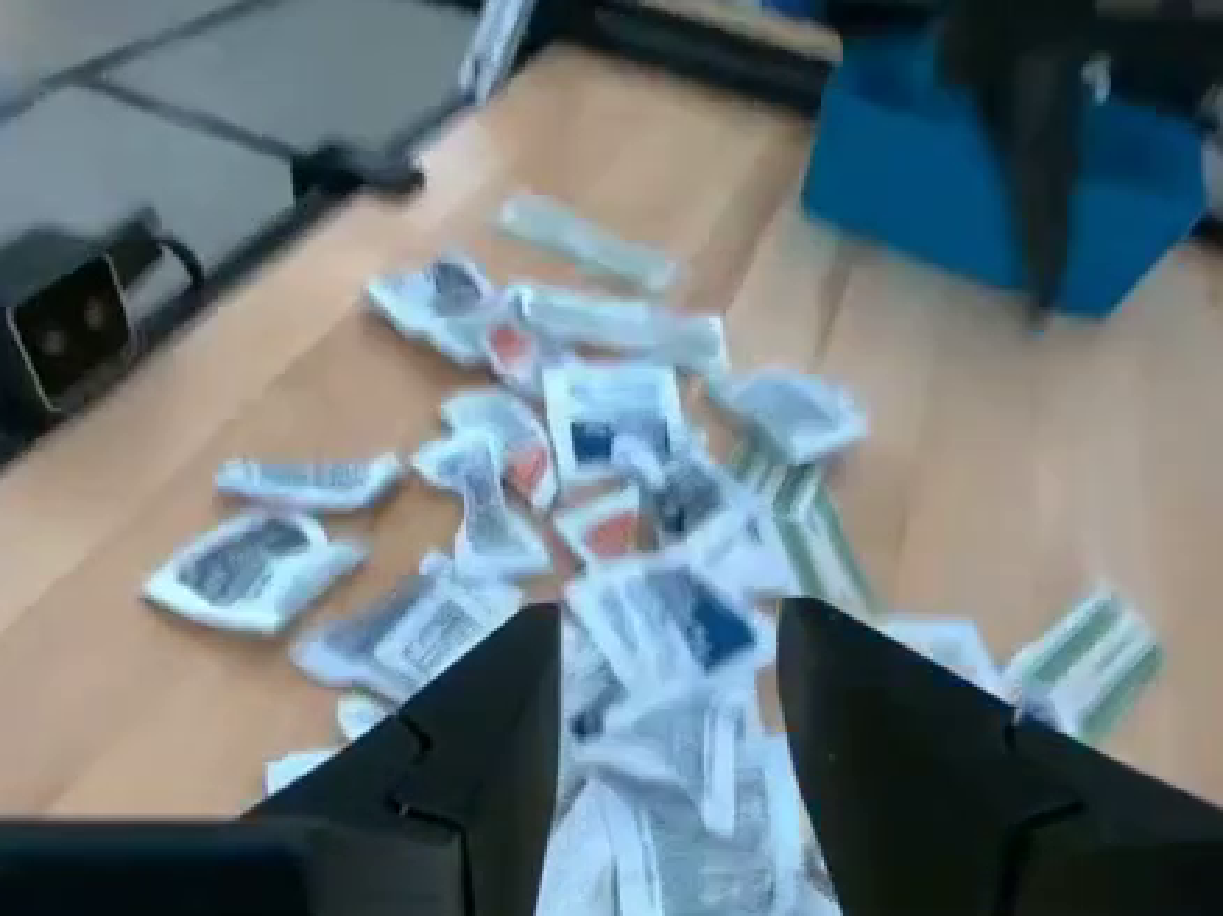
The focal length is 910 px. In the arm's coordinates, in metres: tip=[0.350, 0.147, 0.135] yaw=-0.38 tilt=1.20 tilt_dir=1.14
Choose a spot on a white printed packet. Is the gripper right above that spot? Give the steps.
White printed packet: at (610, 400)
Where the gripper would land: below the picture
Error right in the picture ~ 0.014 m
Error up in the picture ~ 0.206 m
Picture right, in the arm's axes = (cos(yaw), sin(yaw)) = (cos(-0.38), sin(-0.38)) = (0.929, -0.371)
Picture up, in the arm's axes = (-sin(yaw), cos(yaw)) = (0.371, 0.929)
Move = error right * picture right + error up * picture up = 0.014 * (0.929, -0.371) + 0.206 * (0.371, 0.929) = (0.089, 0.186) m
Goal = tip + move = (0.350, 0.147) + (0.089, 0.186) = (0.439, 0.333) m
Length of the move = sqrt(0.089**2 + 0.186**2) = 0.206 m
Lined up (within 0.02 m)? 0.206 >= 0.02, so no
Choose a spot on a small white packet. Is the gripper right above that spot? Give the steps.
Small white packet: at (336, 487)
Where the gripper would land: below the picture
Error right in the picture ~ -0.077 m
Error up in the picture ~ 0.147 m
Picture right, in the arm's axes = (cos(yaw), sin(yaw)) = (cos(-0.38), sin(-0.38)) = (0.929, -0.371)
Picture up, in the arm's axes = (-sin(yaw), cos(yaw)) = (0.371, 0.929)
Move = error right * picture right + error up * picture up = -0.077 * (0.929, -0.371) + 0.147 * (0.371, 0.929) = (-0.017, 0.165) m
Goal = tip + move = (0.350, 0.147) + (-0.017, 0.165) = (0.333, 0.312) m
Length of the move = sqrt((-0.017)**2 + 0.165**2) = 0.166 m
Lined up (within 0.02 m)? 0.166 >= 0.02, so no
